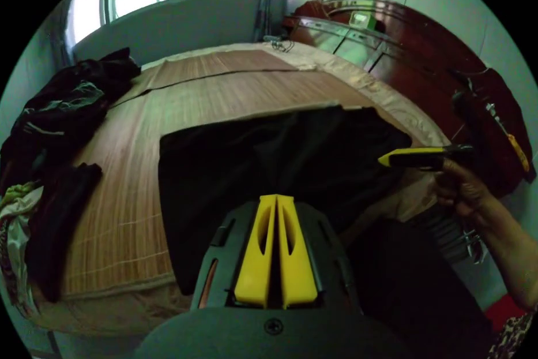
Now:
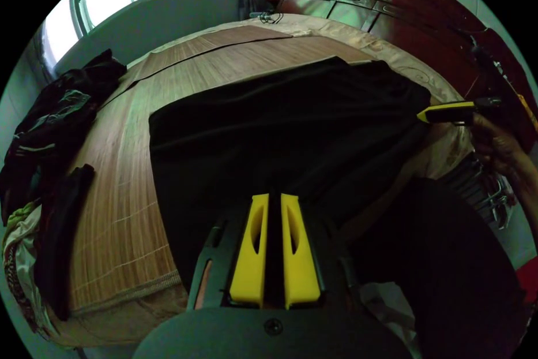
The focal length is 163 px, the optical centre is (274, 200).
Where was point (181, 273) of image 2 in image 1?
[176, 275]
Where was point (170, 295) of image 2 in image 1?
[163, 291]
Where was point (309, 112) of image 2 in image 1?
[295, 156]
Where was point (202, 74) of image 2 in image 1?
[210, 98]
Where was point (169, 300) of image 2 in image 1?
[162, 296]
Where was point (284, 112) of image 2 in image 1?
[275, 154]
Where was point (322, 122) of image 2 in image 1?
[304, 167]
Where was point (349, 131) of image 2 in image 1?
[325, 177]
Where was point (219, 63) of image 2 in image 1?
[227, 90]
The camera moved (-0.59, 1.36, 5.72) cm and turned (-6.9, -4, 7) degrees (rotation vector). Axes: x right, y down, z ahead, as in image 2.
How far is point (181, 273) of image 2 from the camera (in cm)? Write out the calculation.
Same point in image 1: (176, 275)
Lens distortion: too large to triangulate
Estimated depth ≈ 15.0 cm
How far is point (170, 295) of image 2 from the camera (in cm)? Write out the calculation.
Same point in image 1: (163, 291)
Lens distortion: too large to triangulate
Estimated depth ≈ 15.3 cm
